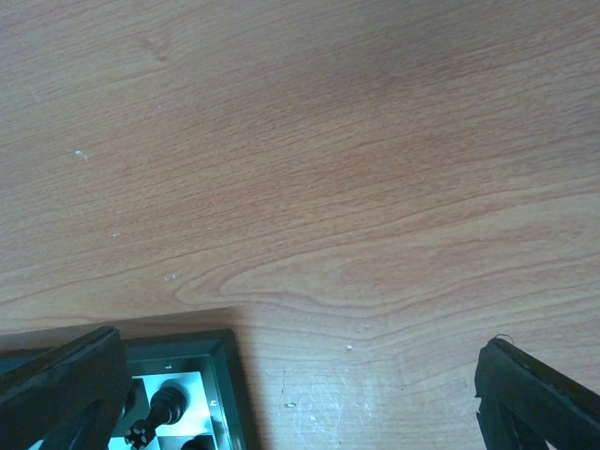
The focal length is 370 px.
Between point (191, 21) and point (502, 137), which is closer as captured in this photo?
point (502, 137)

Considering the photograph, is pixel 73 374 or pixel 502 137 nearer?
pixel 73 374

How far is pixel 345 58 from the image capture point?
0.159m

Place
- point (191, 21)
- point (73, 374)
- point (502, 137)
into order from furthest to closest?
point (191, 21) → point (502, 137) → point (73, 374)

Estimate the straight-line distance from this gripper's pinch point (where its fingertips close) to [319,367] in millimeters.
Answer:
91

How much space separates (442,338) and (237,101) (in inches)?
5.65

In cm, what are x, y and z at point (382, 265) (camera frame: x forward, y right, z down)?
(16.6, 3.7, 1.9)

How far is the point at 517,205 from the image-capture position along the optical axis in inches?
5.94

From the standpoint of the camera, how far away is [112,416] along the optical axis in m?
0.091

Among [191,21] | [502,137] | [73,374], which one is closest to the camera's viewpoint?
[73,374]

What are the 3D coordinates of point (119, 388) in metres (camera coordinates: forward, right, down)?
(0.093, -0.046, 0.042)

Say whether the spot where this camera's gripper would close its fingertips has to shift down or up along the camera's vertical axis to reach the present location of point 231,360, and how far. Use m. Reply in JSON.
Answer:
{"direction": "down", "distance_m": 0.033}

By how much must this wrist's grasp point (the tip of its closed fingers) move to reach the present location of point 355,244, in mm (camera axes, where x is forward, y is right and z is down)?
(73, 24, -25)

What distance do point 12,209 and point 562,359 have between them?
29.0cm

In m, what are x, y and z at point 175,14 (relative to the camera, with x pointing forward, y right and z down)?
(0.173, -0.060, -0.100)

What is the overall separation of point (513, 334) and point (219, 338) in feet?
0.437

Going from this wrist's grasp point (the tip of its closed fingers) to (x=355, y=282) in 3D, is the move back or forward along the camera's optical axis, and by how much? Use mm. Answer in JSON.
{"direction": "forward", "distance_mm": 75}

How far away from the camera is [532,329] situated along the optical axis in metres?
0.155

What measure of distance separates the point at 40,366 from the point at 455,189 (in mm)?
151

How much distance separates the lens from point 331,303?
0.569 feet

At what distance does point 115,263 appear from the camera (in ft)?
0.650

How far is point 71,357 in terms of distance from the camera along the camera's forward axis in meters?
0.081

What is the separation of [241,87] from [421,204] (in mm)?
98

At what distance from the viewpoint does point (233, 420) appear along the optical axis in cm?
17.6

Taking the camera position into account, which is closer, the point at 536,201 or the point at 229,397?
the point at 536,201

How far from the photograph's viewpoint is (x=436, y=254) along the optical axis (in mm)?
161
